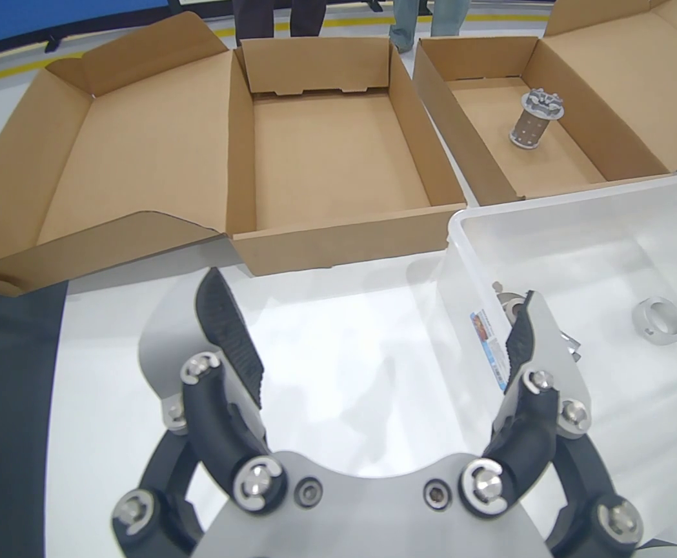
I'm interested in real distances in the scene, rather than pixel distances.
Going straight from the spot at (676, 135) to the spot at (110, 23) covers 2131 millimeters.
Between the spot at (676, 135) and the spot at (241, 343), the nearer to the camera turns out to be the spot at (241, 343).
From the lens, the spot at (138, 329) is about 302 millimeters away.
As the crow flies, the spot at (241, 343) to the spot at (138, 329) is 255 millimeters.
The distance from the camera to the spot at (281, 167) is 387 millimeters.
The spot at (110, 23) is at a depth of 1419 millimeters.
